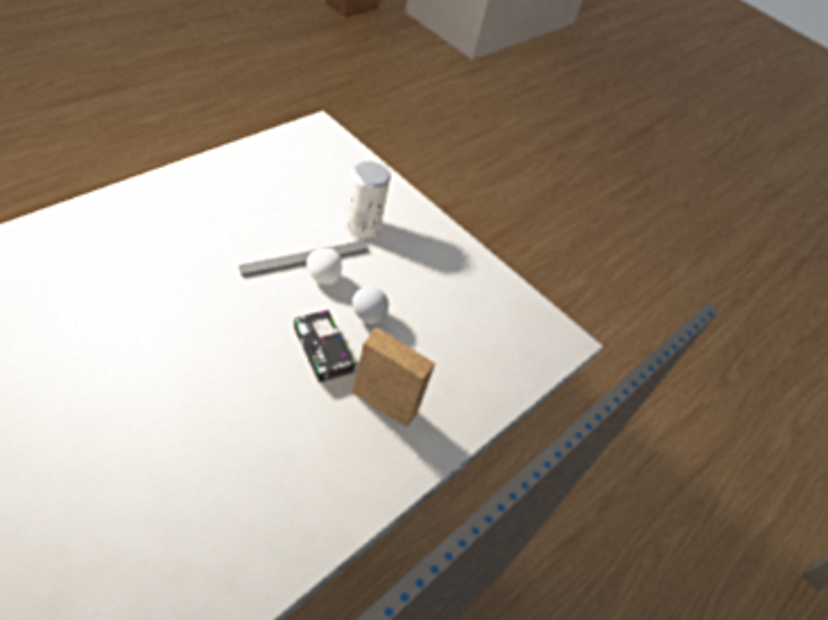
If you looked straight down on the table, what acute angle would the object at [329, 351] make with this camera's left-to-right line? 64 deg.
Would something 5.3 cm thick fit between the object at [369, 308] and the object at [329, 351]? No.
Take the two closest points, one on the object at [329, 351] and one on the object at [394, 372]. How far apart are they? 1.8 cm.
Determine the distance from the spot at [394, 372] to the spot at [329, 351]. 13.6 cm.
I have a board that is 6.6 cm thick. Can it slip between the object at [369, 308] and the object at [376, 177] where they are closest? Yes.
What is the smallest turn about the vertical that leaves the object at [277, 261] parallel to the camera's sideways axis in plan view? 26 deg.
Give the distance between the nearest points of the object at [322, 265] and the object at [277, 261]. 1.3 cm.
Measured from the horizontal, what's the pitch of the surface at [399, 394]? 90 deg.
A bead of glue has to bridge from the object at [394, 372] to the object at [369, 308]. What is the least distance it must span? 9.1 cm.
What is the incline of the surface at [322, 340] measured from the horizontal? 1 deg.
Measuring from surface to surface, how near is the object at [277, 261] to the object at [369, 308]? 10.4 cm.
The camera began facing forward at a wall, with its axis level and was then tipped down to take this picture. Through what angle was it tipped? 48 deg.
